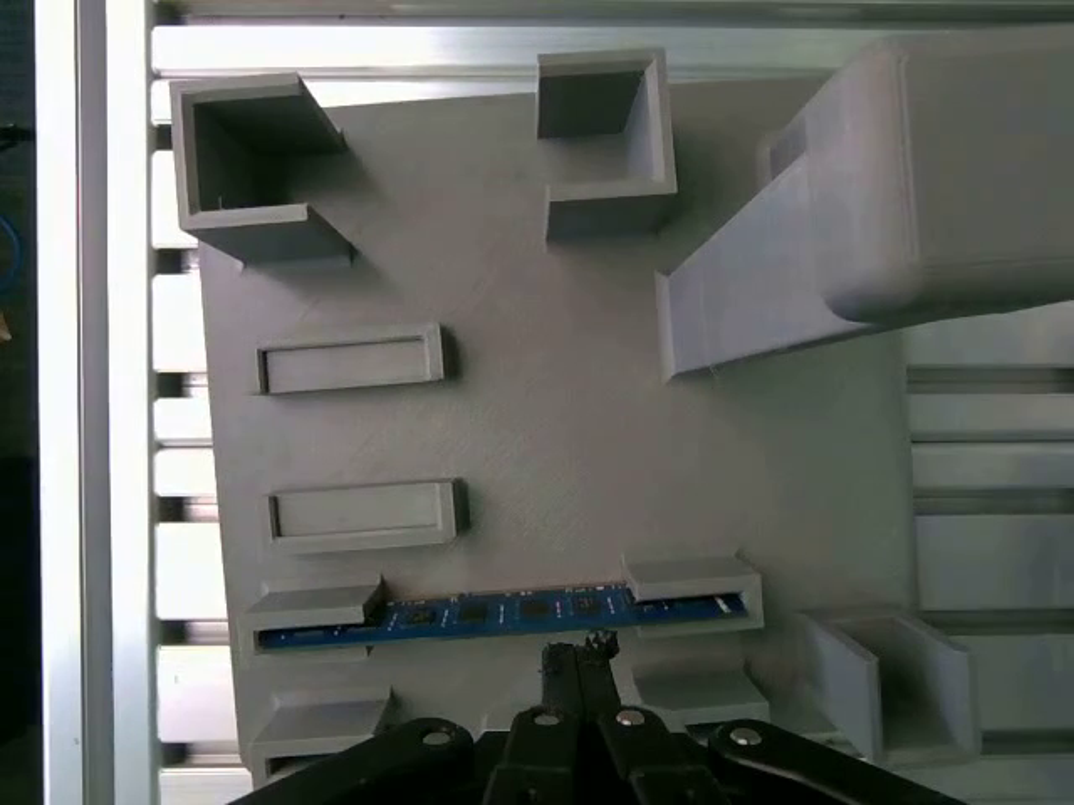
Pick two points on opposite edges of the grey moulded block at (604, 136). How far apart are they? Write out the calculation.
True size ≈ 4.9 cm
Edge pixels: (598, 52), (613, 234)
Size in the image = √((613 - 598)² + (234 - 52)²) = 183 px
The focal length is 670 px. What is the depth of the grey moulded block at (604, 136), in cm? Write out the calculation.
Distance = focal length · true size / size in the image = 670 · 4.9 / 183 = 17.9 cm
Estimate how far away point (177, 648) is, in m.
0.21
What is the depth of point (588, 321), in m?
0.21
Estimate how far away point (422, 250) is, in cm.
20.5
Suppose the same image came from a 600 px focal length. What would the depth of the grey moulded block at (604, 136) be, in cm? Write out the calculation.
Distance = focal length · true size / size in the image = 600 · 4.9 / 183 = 16.1 cm
